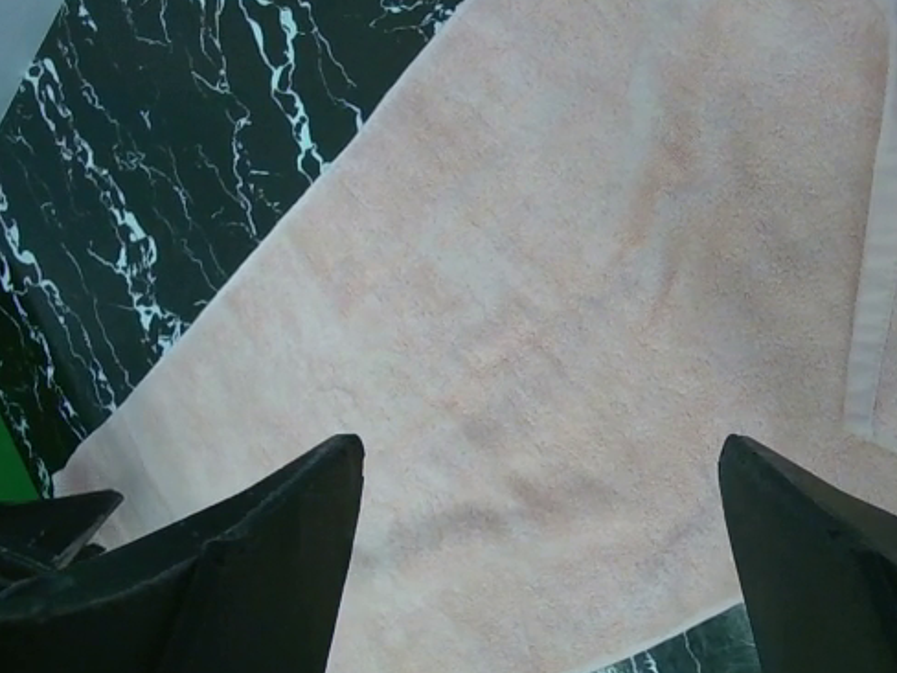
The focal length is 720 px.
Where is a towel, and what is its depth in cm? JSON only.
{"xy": [647, 221], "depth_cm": 35.2}
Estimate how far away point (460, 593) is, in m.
0.449
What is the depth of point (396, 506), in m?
0.463
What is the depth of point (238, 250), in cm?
50.4
